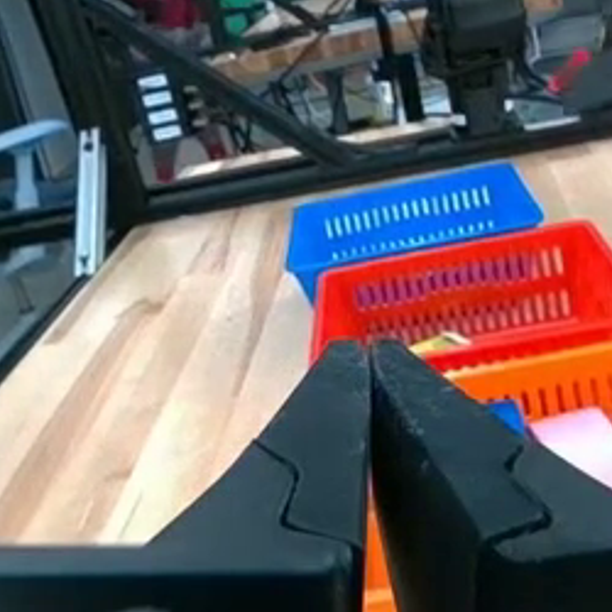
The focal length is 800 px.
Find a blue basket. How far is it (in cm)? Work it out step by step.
Position in the image: (463, 204)
Endpoints: (287, 260), (521, 180)
Size in pixels = sqrt((521 - 287)^2 + (260 - 180)^2) = 247 px
Physical size ≈ 15.8 cm
Distance from the camera = focal length * physical size / size in pixels = 800 * 15.8 / 247 = 51.2 cm
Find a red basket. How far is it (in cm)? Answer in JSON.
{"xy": [534, 292], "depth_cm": 43.5}
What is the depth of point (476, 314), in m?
0.441
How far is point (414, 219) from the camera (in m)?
0.519
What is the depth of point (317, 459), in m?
0.071
